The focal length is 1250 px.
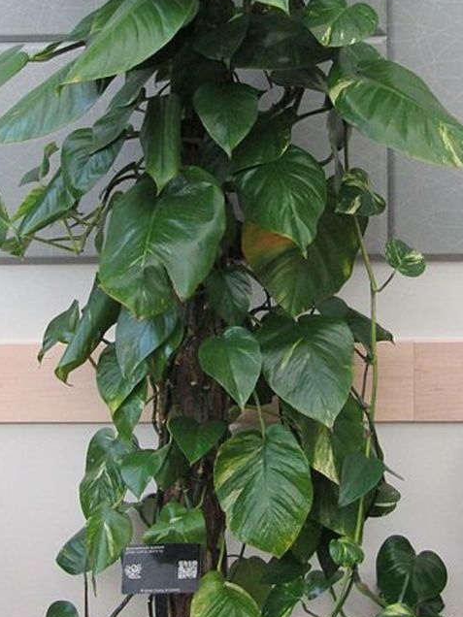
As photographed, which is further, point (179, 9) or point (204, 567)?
point (204, 567)

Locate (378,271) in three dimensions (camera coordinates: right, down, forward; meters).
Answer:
(0.27, -0.07, 2.32)

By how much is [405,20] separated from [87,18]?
2.08 ft

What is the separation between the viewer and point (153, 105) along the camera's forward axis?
73.6 inches

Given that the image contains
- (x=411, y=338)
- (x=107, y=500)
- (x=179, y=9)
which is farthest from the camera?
(x=411, y=338)

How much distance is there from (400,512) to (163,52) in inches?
38.2

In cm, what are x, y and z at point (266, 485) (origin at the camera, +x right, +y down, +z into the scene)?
(5, 25, 178)

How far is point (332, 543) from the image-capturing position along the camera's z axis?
1895 millimetres

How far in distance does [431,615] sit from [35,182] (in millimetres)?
1038

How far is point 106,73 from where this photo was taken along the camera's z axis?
61.9 inches

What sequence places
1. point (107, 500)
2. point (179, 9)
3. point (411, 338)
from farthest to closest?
1. point (411, 338)
2. point (107, 500)
3. point (179, 9)

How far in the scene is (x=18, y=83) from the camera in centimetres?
231

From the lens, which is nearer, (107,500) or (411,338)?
(107,500)

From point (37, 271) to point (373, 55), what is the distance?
0.83 meters

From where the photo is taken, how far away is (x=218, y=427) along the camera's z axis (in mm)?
1881

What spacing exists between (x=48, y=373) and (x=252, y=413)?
40 centimetres

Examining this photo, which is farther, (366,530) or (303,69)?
(366,530)

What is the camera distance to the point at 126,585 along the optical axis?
6.04 feet

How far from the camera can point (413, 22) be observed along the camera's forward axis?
7.39ft

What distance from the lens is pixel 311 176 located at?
1.79 metres

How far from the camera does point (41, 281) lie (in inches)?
92.5

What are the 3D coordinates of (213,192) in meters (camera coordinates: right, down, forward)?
(-0.03, -0.17, 1.78)

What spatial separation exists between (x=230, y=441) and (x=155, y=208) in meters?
0.36
